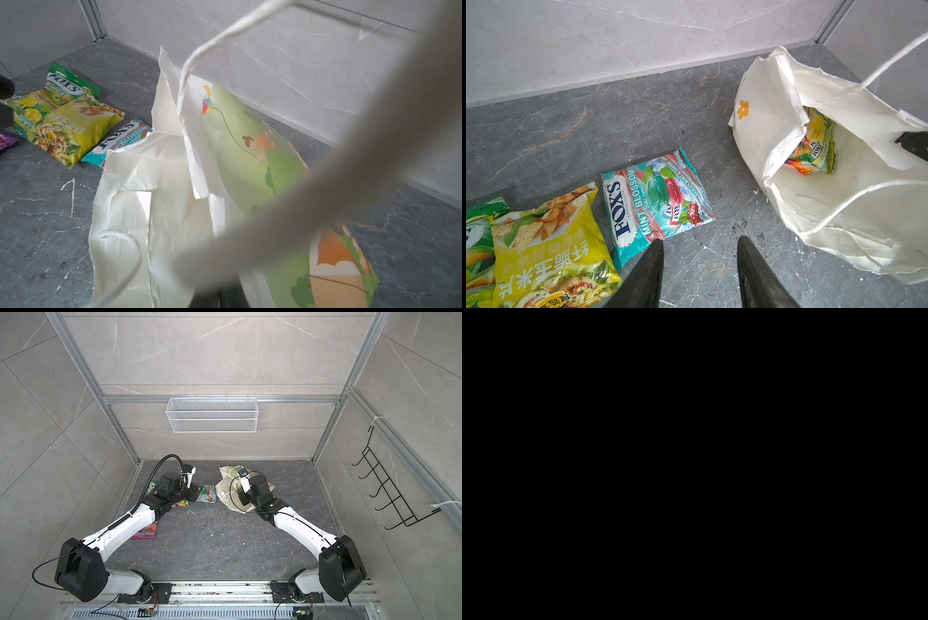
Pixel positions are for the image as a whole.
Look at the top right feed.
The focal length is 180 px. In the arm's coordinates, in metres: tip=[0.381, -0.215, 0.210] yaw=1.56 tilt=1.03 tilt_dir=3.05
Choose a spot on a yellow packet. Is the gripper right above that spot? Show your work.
Yellow packet: at (550, 245)
Spot straight below the gripper: (682, 261)
Error right in the image ≈ -0.158 m
Error up in the image ≈ 0.015 m
Image right, in the arm's axes = (cos(yaw), sin(yaw)) = (cos(1.56), sin(1.56)) = (0.011, 1.000)
Image up, in the arm's axes = (-sin(yaw), cos(yaw)) = (-1.000, 0.011)
Move = error right · image right + error up · image up = -0.158 · (0.011, 1.000) + 0.015 · (-1.000, 0.011) = (-0.017, -0.158) m
Target = tip + move = (0.381, -0.215) + (-0.017, -0.158) = (0.364, -0.373) m
Distance to move = √((-0.017)² + (-0.158)²) = 0.159 m
Lined up (within 0.02 m)? 0.159 ≥ 0.02, so no
